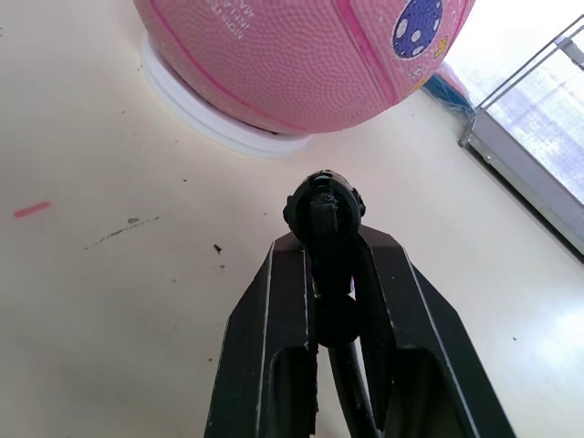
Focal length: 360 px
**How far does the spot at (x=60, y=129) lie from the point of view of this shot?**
~5.6 in

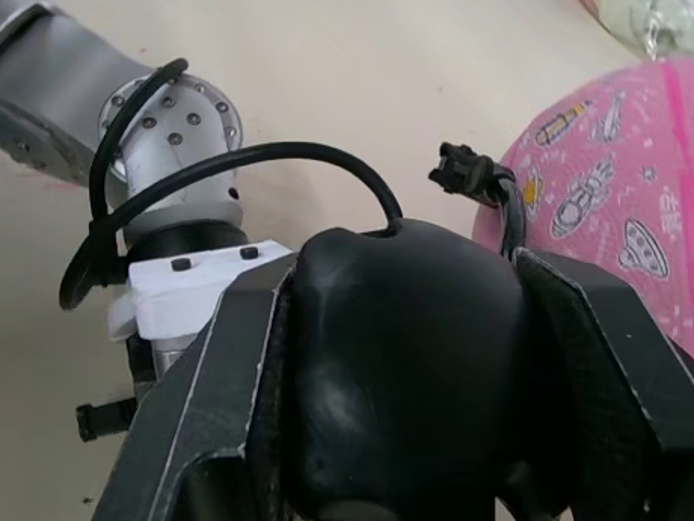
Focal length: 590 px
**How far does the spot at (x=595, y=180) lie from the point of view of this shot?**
~8.1 in

